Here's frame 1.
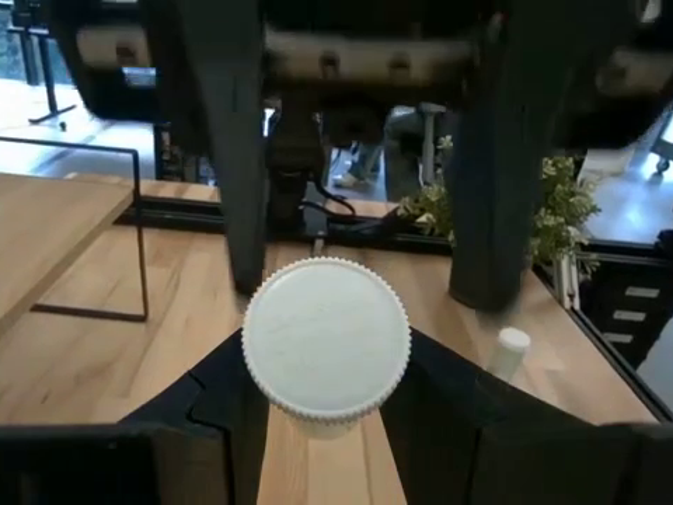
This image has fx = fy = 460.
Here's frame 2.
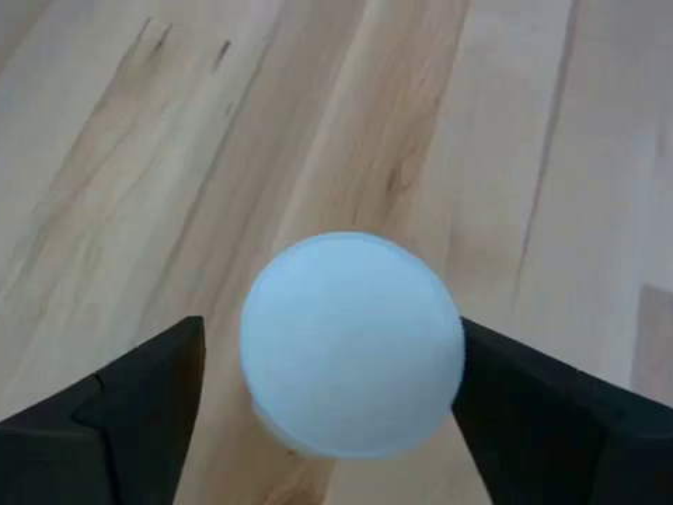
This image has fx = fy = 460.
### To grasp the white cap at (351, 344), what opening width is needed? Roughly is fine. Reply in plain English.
The span of the white cap at (351, 344) from edge to edge is 45 millimetres.

